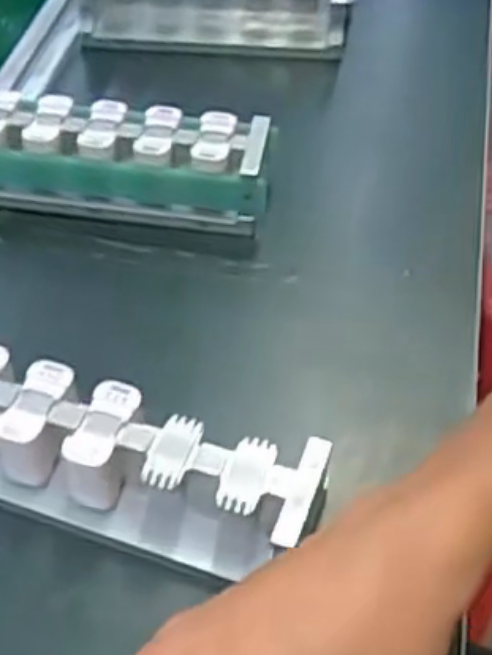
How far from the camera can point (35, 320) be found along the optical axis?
0.532 meters

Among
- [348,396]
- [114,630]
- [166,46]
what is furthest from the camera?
[166,46]

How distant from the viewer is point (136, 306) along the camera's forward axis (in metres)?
0.530

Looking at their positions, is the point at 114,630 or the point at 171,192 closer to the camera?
the point at 114,630

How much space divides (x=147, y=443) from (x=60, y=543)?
6.1cm

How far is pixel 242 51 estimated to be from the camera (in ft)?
2.233

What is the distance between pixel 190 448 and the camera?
1.320ft

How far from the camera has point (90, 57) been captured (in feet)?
2.294

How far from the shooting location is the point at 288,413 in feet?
1.667

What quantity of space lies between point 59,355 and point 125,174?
0.109 meters

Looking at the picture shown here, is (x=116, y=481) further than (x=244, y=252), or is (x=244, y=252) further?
(x=244, y=252)

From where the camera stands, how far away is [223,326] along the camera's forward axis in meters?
0.523

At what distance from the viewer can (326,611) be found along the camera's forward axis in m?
0.287

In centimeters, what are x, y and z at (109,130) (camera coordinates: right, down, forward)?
(-7.8, -11.3, 54.6)

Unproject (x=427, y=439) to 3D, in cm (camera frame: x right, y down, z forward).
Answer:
(9.4, 5.7, 50.4)

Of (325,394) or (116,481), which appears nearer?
(116,481)

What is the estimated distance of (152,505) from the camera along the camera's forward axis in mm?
424

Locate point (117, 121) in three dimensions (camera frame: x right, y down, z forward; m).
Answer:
(-0.075, -0.120, 0.554)

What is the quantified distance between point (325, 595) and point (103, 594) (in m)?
0.145

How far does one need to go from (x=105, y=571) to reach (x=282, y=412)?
14.0cm

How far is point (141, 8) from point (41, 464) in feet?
1.268

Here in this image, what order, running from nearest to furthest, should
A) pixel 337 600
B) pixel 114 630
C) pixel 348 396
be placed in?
pixel 337 600 → pixel 114 630 → pixel 348 396

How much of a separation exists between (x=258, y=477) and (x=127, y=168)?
8.73 inches
